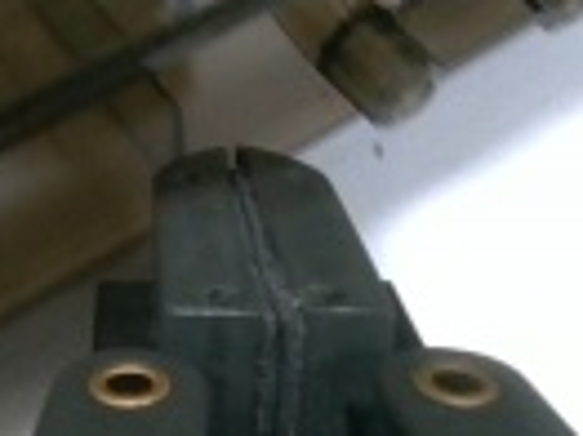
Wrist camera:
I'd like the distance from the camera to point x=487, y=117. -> 5.2 in
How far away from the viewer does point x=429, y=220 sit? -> 4.9 in
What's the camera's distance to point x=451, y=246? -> 4.8 in
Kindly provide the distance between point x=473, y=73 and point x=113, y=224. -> 2.2 in
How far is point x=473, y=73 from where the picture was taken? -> 5.3 in
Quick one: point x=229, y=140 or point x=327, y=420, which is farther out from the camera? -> point x=229, y=140
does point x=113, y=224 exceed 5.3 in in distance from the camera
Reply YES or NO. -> NO
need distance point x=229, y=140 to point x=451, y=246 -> 1.3 in
